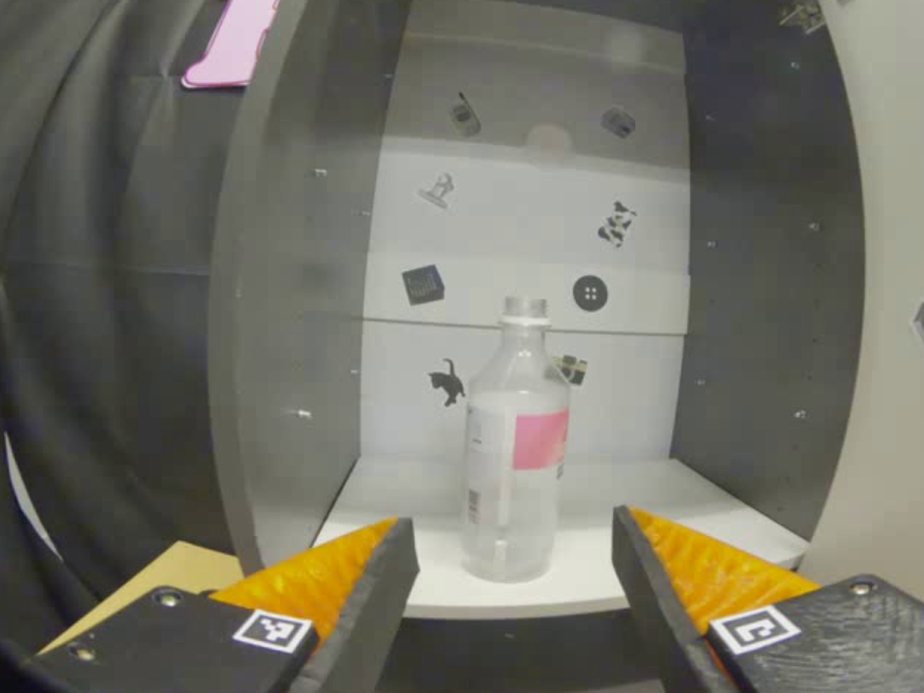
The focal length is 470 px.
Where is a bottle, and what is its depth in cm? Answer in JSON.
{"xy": [520, 388], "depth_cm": 24.0}
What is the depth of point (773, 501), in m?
0.308
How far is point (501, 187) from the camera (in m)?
0.490
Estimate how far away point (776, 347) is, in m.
0.348
